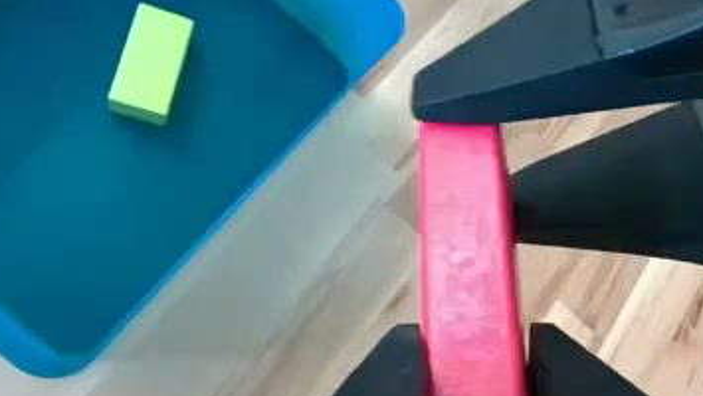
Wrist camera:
Question: For this photo, is the red bar located at (x=468, y=272) or the point at (x=387, y=16) closer to the camera?
Answer: The red bar located at (x=468, y=272).

Question: What is the distance between the camera and the point at (x=367, y=145)?
Answer: 0.402 metres.

Question: Need to know if the point at (x=513, y=294) is further from the camera than the point at (x=86, y=313). Return a boolean.
Answer: False

Question: Please report the distance between the lens and the point at (x=98, y=46).
Answer: 0.373 metres.

Question: How far off is the point at (x=28, y=282) from whoever took this picture?
Answer: 0.327 metres.

Question: Compute the depth of the point at (x=214, y=127) in camera coordinates.
Answer: 0.378 metres.

Question: Give an estimate of the distance between the red bar located at (x=468, y=272) and the point at (x=513, y=294).
Answer: 0.008 metres.

